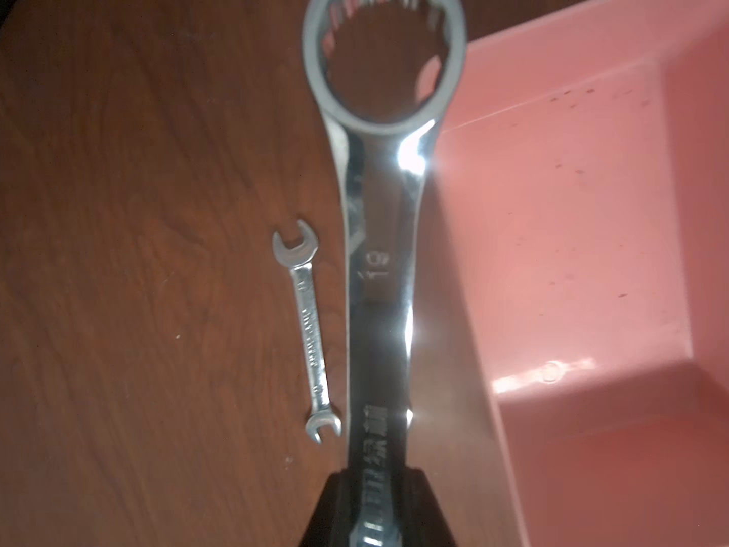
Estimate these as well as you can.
For this photo, is the surface at (152, 271) or the surface at (601, 68) closer to the camera?
surface at (601, 68)
Report the depth difference of the surface at (202, 8) with respect to the surface at (705, 206). Give it in centimeters. No need to be exact. Leave out the unit.
3
Find the distance between the surface at (206, 250) and the camera. Give it in centimeters. No need to be exact. Leave out the unit.
25
For this image, is the surface at (179, 141) less than 50 cm away from the camera?
yes
Depth estimate for the small wrench at pixel (312, 333), please. Give it in centimeters. No need to be exact. Leave out the unit.
25
How far away from the viewer does the surface at (333, 455) sit? Give it in centimeters. No need to be exact. Leave out the unit.
27
